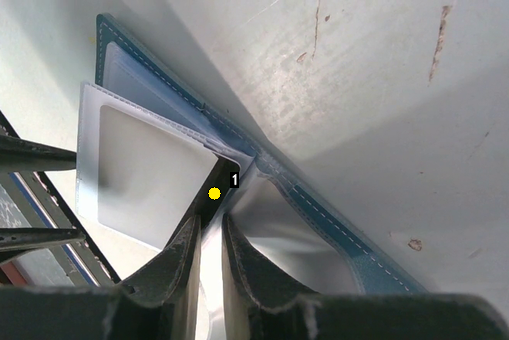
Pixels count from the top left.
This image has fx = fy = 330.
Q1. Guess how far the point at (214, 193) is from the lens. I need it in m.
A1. 0.131 metres

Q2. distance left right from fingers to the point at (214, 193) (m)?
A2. right: 0.002 metres

